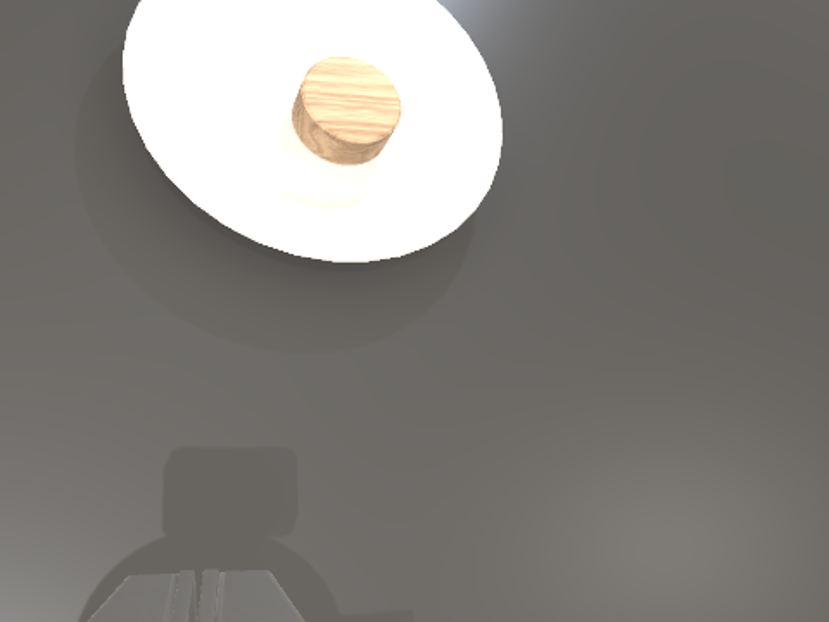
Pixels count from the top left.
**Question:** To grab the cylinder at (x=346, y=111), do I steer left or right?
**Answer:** right

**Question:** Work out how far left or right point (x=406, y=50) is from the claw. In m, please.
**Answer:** right: 0.083 m

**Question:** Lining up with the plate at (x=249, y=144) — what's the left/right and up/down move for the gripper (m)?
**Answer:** right: 0.002 m / up: 0.026 m

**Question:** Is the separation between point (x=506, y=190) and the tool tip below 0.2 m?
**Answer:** no

